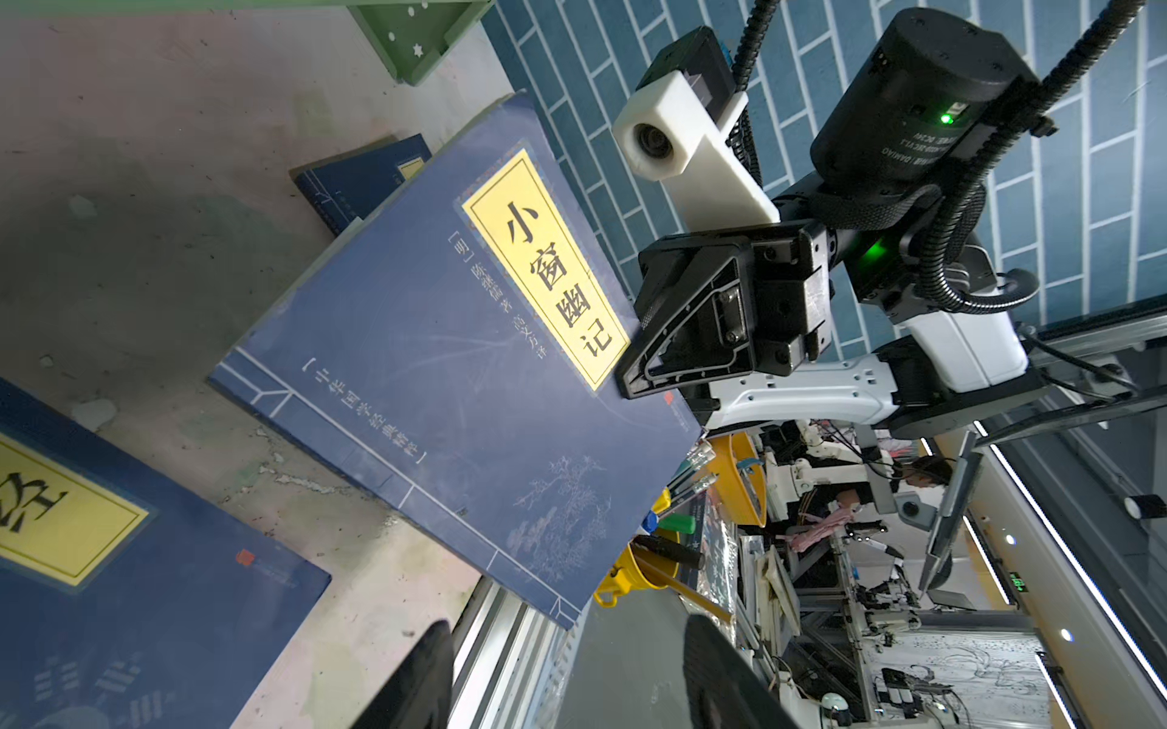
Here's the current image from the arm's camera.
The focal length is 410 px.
Prompt: Looking at the picture, what's the actual width of the yellow label seen at (512, 211)?
(A) 18 millimetres (B) 29 millimetres
Response: (B)

Prompt: How far does the camera sit from the yellow label seen at (512, 211)?
(A) 613 millimetres (B) 299 millimetres (C) 145 millimetres
Response: (C)

Prompt: What's your best estimate of how long the yellow label seen at (512, 211) is?
(A) 87 millimetres (B) 183 millimetres (C) 20 millimetres (D) 41 millimetres
Response: (A)

